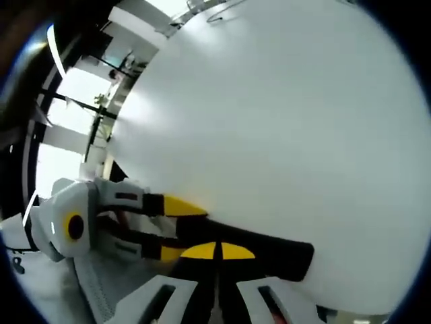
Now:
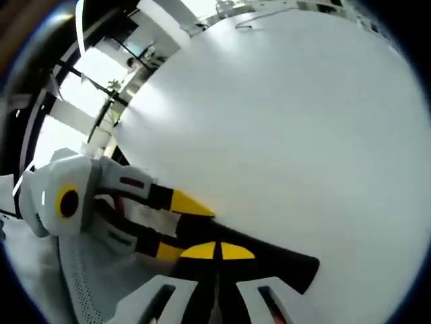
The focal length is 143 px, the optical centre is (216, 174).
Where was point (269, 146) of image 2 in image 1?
[251, 136]
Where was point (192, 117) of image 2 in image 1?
[176, 120]
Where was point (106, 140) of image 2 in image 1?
[102, 156]
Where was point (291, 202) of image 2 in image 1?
[281, 190]
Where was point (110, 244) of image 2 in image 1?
[118, 255]
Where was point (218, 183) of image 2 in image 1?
[208, 181]
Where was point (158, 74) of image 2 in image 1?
[141, 80]
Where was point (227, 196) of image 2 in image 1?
[218, 192]
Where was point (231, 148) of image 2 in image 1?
[215, 144]
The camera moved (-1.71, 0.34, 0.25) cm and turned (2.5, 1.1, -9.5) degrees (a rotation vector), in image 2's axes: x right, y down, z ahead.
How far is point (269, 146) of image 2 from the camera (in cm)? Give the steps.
Same point in image 1: (251, 136)
Lens distortion: small
Corrected for the turn = (251, 136) rotated by (-2.5, -1.1, 9.5) degrees = (253, 149)
Parallax in x = 253 - 269 = -16 px
Pixels from centre = 253 - 216 = 37 px
Depth = (focal length * move right - pixels from centre * move ahead) / parallax = (143 * (-1.71) - 37 * 0.25) / (-16) = (-244.53 - 9.25) / (-16) = -253.78 / (-16) = 15.9 cm
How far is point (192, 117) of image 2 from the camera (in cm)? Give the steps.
Same point in image 1: (176, 120)
Lens distortion: too large to triangulate
Depth by eye: about 23.7 cm
